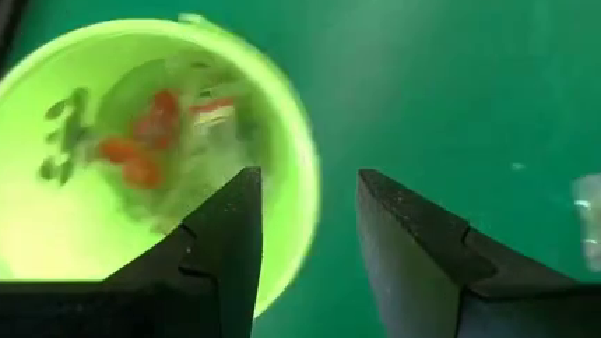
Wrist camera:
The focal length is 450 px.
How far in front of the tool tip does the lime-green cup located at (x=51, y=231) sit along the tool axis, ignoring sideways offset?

0.099 m.

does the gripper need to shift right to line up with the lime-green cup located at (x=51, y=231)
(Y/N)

N.

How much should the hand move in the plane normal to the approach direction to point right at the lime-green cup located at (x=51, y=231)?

Left 0.124 m and down 0.083 m.

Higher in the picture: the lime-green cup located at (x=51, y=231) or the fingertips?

The fingertips.

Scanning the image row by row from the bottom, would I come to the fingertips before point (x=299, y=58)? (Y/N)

Y.

